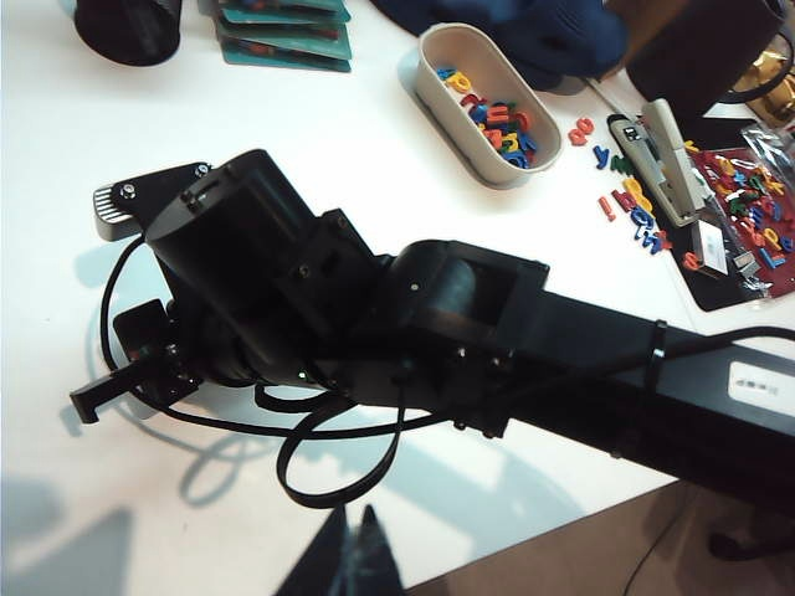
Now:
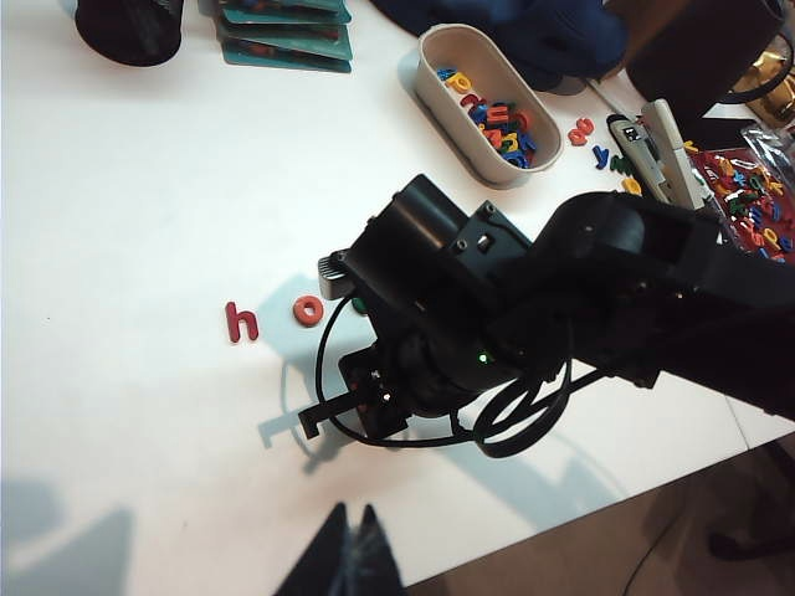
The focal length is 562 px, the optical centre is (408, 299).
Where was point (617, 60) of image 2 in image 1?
[617, 60]
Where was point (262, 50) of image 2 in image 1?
[262, 49]
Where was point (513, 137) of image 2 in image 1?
[513, 137]
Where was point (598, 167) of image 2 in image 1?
[598, 167]
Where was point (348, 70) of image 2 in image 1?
[347, 69]
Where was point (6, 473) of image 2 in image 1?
[5, 475]
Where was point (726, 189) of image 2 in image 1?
[726, 189]
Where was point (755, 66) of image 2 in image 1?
[755, 65]
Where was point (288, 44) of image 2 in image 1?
[288, 43]
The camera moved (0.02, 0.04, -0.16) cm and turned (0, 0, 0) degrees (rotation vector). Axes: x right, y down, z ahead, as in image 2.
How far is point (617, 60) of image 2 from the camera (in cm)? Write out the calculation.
Match in image 1: (617, 60)
Lens distortion: small
Without the rotation = (617, 60) rotated by (0, 0, 0) degrees = (617, 60)
Disparity in x = 617 − 617 = 0 px, too small to triangulate
Depth by eye ≈ 69.0 cm
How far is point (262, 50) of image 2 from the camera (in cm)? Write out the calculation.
Match in image 1: (262, 49)
Lens distortion: small
Without the rotation = (262, 49) rotated by (0, 0, 0) degrees = (262, 49)
Disparity in y = 49 − 50 = -1 px, too small to triangulate
Depth by eye ≈ 55.0 cm
